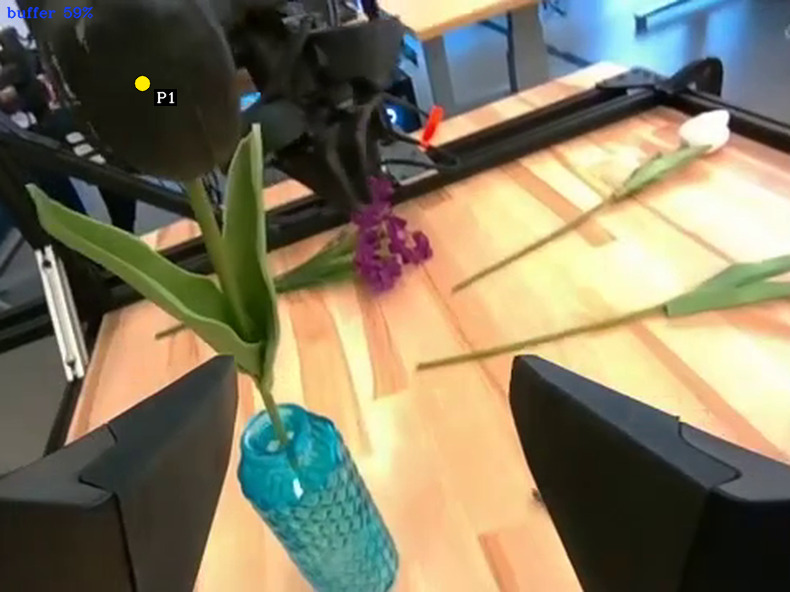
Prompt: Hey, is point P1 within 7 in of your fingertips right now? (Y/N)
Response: Y

